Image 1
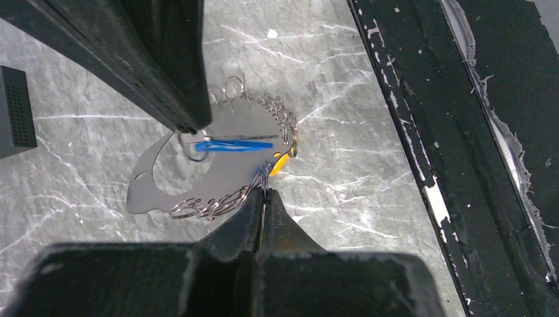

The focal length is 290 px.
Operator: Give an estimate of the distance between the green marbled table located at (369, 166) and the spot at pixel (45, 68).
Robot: 401 mm
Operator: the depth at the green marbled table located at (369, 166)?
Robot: 247 mm
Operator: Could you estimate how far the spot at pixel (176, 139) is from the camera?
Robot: 300 mm
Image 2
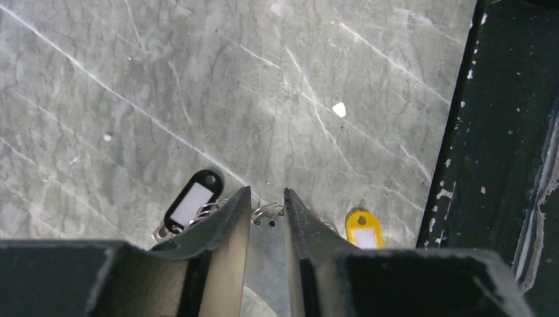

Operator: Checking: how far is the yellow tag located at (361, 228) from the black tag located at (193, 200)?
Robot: 115 mm
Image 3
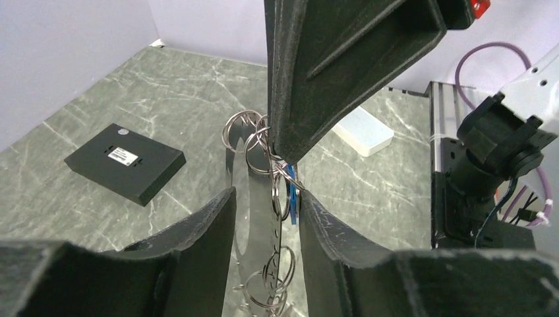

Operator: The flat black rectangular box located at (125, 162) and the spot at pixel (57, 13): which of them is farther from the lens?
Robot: the spot at pixel (57, 13)
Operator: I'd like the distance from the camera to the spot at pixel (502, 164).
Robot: 338 mm
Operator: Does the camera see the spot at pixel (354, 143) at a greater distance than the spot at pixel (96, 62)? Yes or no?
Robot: no
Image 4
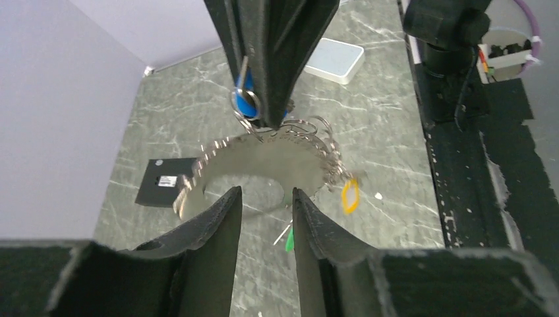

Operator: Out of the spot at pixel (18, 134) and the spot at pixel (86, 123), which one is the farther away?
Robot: the spot at pixel (86, 123)
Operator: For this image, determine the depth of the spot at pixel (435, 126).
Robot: 412 mm
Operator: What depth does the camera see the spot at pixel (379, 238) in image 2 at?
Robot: 191 mm
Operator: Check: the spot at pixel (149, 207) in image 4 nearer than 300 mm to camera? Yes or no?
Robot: no
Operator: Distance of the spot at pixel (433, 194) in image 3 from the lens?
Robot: 435 mm
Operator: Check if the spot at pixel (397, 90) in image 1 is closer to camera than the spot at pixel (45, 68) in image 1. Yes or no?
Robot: yes
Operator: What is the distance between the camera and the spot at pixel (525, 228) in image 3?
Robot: 389 mm
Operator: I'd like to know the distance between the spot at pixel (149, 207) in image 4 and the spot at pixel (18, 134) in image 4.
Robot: 287 mm
